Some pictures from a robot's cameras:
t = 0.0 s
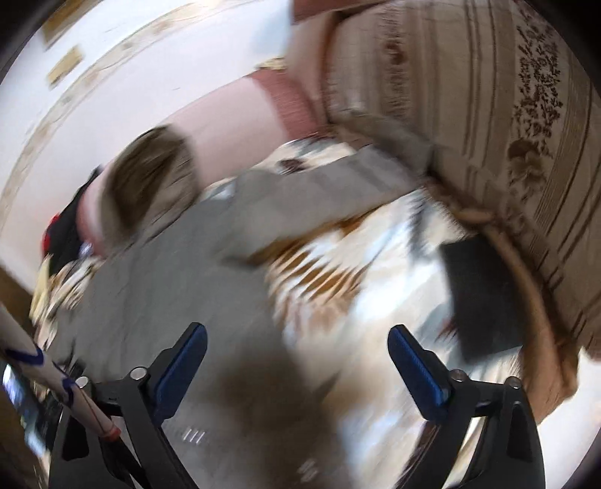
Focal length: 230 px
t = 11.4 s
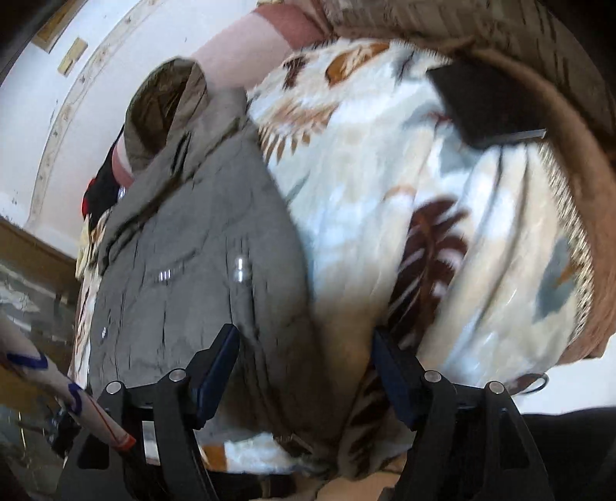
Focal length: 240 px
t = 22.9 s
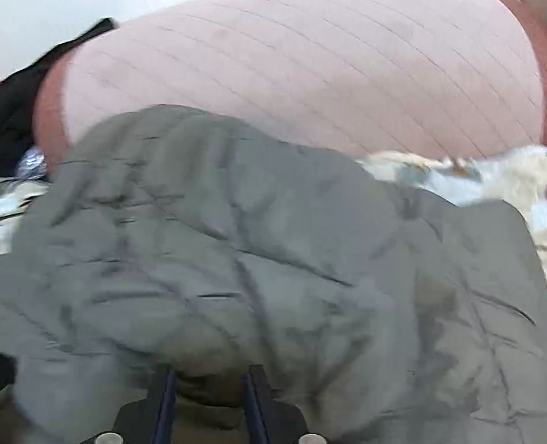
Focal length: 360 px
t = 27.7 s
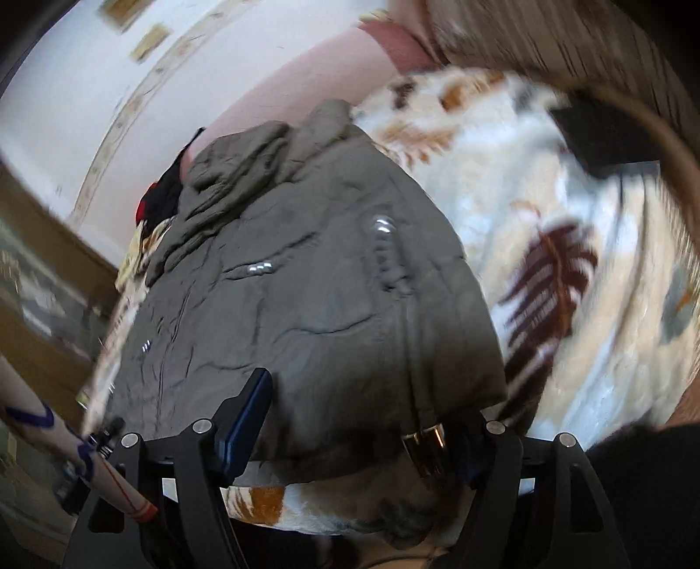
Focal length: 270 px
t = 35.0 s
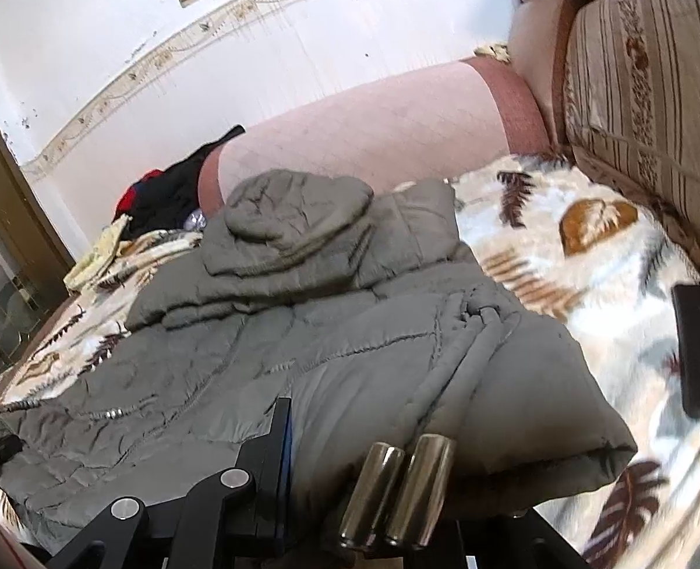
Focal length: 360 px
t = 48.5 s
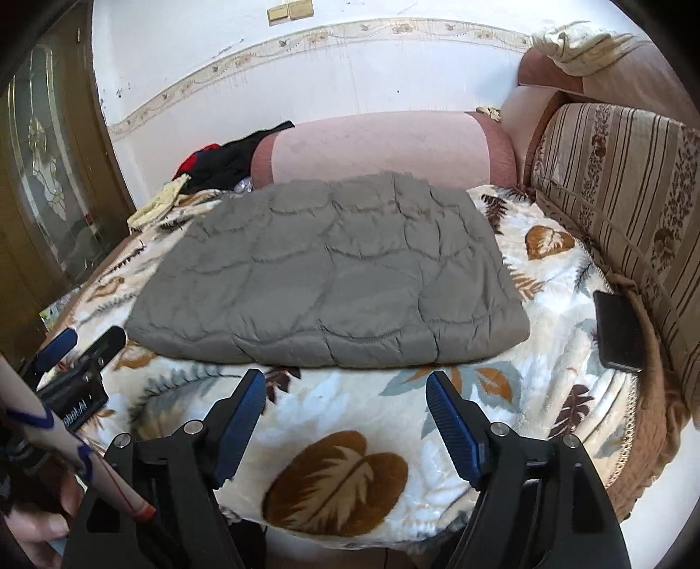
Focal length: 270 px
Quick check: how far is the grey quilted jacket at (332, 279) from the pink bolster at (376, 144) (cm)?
55.3
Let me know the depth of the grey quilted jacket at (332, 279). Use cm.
27.8
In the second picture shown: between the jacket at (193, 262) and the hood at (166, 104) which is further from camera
hood
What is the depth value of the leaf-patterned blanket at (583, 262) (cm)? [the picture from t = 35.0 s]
34.1
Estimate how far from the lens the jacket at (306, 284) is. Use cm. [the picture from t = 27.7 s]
16.5
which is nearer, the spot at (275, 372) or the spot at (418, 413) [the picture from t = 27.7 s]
spot at (418, 413)
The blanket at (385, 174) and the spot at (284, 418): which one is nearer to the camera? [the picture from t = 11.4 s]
spot at (284, 418)
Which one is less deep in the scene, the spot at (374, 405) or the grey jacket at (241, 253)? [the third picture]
spot at (374, 405)
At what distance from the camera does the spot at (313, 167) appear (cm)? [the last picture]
68.6
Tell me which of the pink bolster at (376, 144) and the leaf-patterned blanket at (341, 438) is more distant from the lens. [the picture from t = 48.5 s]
pink bolster
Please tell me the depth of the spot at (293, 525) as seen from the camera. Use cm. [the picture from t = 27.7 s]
13.0
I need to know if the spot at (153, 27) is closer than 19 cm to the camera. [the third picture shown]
no
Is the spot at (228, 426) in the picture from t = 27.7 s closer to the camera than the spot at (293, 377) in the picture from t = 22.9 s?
yes
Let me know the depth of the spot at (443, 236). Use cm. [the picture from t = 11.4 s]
11.3
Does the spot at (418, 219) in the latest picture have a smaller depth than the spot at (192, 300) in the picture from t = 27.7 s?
no
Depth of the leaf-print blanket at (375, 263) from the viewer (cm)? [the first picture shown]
27.7
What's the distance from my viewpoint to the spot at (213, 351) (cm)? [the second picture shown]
9.2
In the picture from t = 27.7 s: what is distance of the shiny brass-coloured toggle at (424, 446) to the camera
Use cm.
8.6
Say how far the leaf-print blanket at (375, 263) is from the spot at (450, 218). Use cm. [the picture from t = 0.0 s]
14.1
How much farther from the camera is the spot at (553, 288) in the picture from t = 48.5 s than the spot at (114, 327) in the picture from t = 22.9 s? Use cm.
17.8
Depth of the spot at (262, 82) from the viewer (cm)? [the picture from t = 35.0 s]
88.2
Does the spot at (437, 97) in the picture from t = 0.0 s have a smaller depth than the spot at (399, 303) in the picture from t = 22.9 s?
no
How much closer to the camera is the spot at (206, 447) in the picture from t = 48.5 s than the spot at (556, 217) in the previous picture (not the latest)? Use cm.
35.9
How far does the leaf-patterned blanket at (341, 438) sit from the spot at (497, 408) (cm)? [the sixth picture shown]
15.8
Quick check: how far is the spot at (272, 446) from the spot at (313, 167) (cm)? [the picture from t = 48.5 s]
68.8
